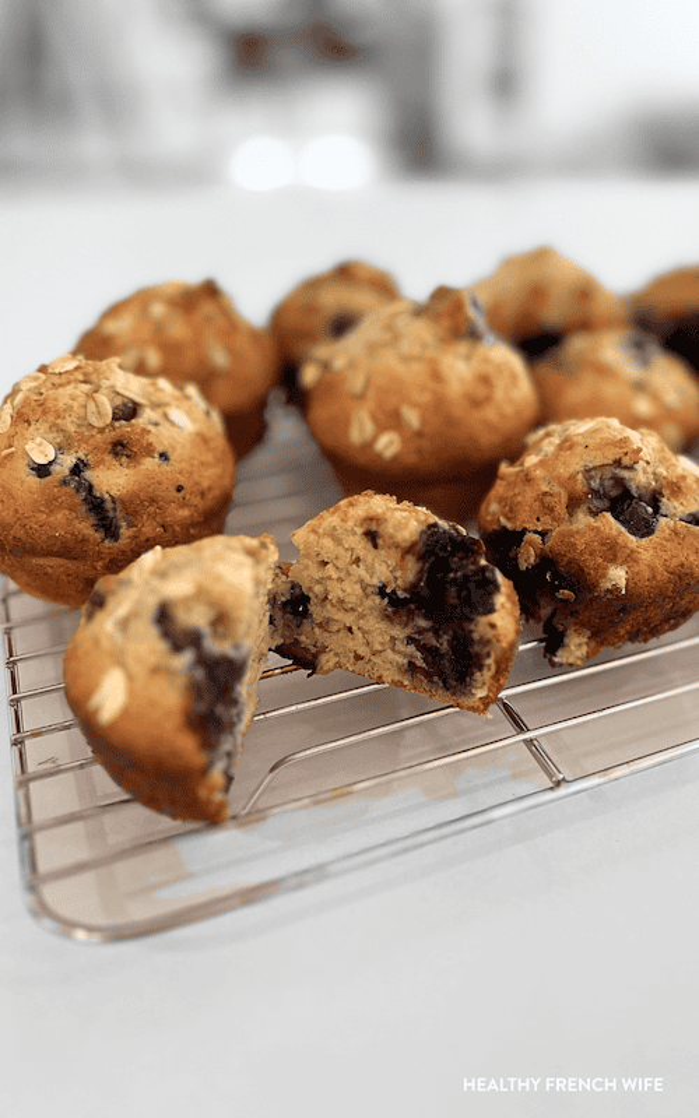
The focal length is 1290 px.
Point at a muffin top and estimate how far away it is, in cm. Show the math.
Position in the image: (420, 389)
Endpoints: (308, 394), (531, 386)
Apparent size = √((531 − 308)² + (394 − 386)²) = 223 px
True size ≈ 6.8 cm
Depth = focal length × true size ÷ apparent size = 1290 × 6.8 ÷ 223 = 39.3 cm
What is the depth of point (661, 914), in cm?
31.3
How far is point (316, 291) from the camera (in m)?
0.454
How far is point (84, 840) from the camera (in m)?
0.322
